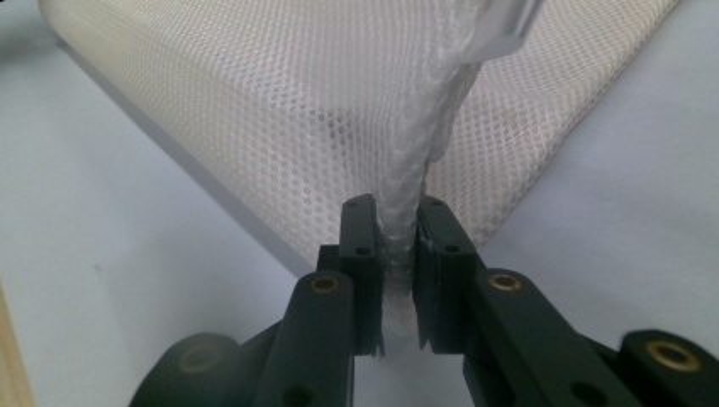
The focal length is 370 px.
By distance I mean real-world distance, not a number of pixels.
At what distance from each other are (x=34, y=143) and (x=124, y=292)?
159 mm

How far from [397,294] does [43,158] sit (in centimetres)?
24.9

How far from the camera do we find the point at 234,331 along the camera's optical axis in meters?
0.136

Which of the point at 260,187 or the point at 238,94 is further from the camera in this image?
the point at 238,94

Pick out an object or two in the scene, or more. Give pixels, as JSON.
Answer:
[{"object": "mesh cloth", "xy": [297, 94]}]

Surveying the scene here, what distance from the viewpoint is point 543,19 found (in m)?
0.205

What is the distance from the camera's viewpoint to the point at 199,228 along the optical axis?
170 mm

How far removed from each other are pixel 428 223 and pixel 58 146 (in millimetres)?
256

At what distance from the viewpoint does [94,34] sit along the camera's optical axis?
0.811ft

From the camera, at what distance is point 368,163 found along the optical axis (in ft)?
0.457

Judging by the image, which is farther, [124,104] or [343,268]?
[124,104]

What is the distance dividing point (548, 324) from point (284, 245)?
116mm

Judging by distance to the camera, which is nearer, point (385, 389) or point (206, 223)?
point (385, 389)

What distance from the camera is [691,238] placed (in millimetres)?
126

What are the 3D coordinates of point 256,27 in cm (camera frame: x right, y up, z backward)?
(-6.2, 10.6, -22.3)

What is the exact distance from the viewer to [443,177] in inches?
5.69

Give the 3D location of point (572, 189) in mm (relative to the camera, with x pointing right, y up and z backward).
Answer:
(85, 6, -146)

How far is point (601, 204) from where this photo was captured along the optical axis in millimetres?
140
